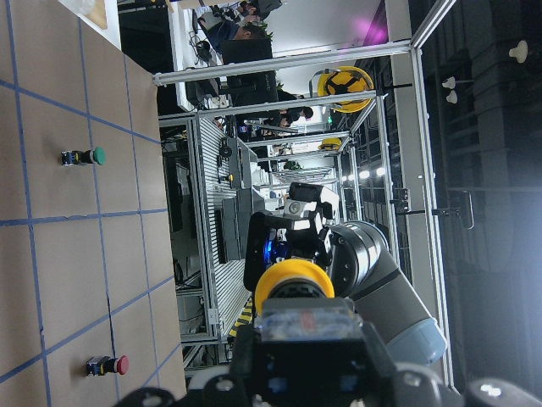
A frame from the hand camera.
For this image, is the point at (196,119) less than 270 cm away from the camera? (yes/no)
Yes.

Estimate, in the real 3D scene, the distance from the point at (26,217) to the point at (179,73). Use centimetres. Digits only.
81.7

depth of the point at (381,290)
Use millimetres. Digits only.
458

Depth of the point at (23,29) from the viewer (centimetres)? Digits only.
72.2

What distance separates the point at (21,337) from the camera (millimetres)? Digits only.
651

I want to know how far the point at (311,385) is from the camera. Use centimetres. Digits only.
12.9

